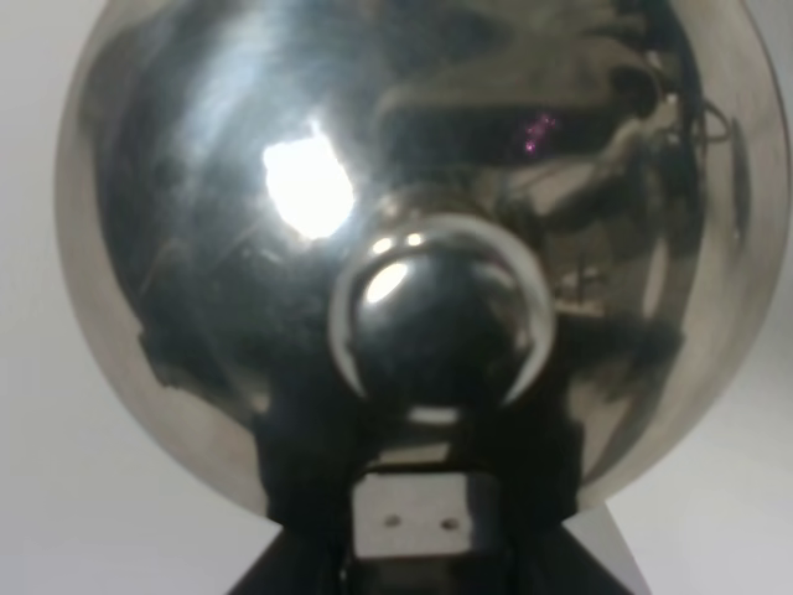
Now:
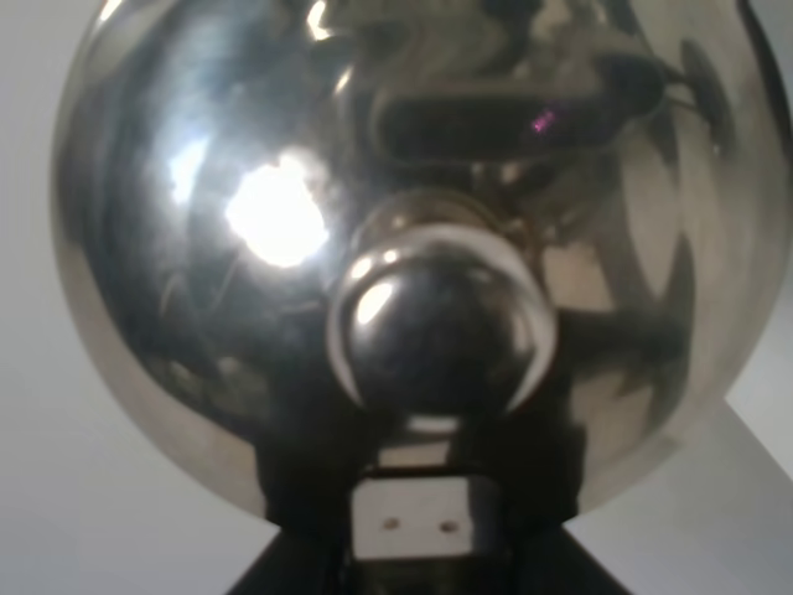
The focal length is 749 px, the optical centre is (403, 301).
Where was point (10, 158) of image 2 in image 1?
out of view
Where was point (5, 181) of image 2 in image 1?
out of view
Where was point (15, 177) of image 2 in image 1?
out of view
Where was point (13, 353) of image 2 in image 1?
out of view
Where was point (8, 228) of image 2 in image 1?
out of view
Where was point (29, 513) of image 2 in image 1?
out of view
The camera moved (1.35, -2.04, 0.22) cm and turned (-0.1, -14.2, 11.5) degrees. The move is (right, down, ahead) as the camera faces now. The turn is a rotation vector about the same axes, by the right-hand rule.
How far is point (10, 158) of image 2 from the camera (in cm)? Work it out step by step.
Match in image 1: out of view, so can't triangulate
Estimated depth ≈ 31.7 cm
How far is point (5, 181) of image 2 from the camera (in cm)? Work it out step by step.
Match in image 1: out of view, so can't triangulate
Estimated depth ≈ 31.7 cm
